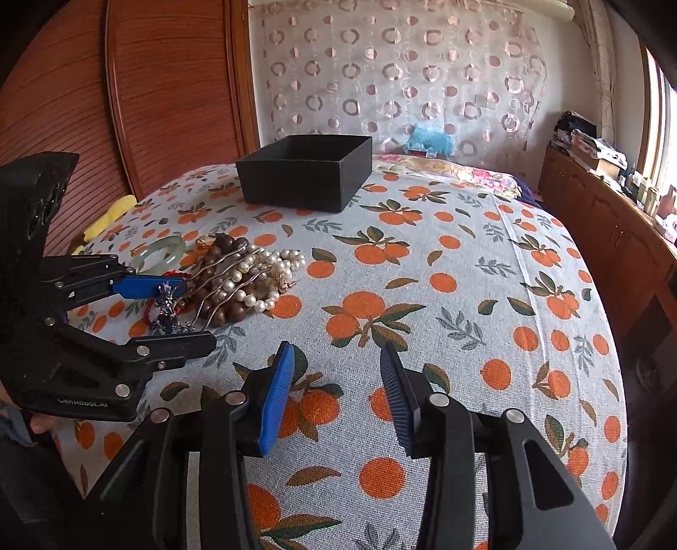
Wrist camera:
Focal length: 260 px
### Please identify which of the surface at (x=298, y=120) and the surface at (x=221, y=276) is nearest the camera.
The surface at (x=221, y=276)

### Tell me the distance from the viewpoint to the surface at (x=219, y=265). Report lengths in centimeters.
~18.6 cm

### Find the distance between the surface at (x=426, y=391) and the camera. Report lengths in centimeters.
~8.1 cm

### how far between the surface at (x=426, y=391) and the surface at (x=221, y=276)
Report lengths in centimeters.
~15.1 cm

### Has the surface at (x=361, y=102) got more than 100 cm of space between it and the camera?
Yes

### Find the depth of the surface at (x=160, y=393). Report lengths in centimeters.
~12.5 cm

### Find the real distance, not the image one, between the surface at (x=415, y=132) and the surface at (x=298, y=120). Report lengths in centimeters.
~98.5 cm

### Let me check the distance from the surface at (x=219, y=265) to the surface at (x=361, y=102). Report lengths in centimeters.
~206.9 cm

